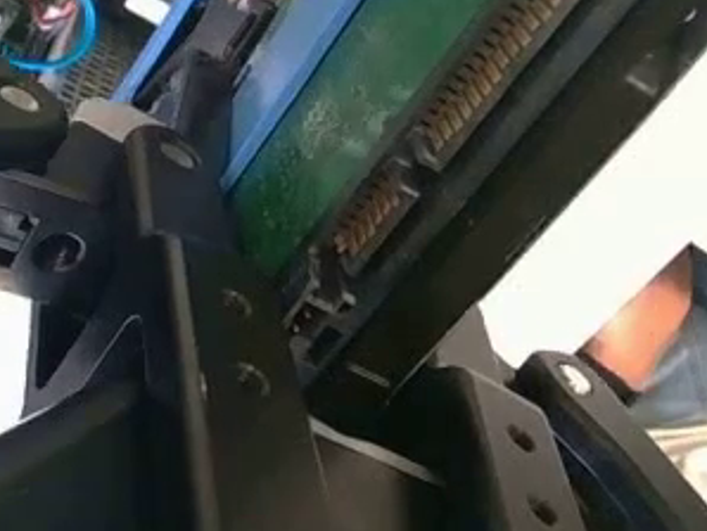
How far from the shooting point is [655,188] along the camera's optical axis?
52.8cm

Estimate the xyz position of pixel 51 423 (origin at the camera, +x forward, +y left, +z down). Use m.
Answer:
(0.078, 0.025, 0.013)

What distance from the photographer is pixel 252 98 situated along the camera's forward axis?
13.5 cm

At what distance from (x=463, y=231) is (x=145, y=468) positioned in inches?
1.68

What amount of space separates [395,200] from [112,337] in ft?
0.11

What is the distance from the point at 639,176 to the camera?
0.52 m

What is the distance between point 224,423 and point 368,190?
0.125 ft

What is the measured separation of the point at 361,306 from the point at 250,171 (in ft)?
0.10

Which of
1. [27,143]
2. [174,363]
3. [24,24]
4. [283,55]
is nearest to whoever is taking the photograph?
[174,363]

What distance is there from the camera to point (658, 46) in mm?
91

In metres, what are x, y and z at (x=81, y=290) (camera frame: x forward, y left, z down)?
(0.109, 0.032, 0.003)

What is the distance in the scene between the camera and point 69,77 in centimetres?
32.5

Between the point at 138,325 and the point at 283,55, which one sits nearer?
the point at 138,325

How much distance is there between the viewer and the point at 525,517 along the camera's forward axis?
0.299ft

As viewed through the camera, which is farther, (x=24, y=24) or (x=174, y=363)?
(x=24, y=24)

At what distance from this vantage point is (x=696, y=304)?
2.590 ft

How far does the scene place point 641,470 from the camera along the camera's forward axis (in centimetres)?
11.3

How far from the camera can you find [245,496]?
72 millimetres

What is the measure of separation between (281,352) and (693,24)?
49mm

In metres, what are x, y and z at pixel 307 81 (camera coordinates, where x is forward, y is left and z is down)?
(0.125, 0.006, -0.025)

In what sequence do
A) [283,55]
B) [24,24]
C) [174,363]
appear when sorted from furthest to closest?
1. [24,24]
2. [283,55]
3. [174,363]

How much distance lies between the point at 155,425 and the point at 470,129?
0.04 metres
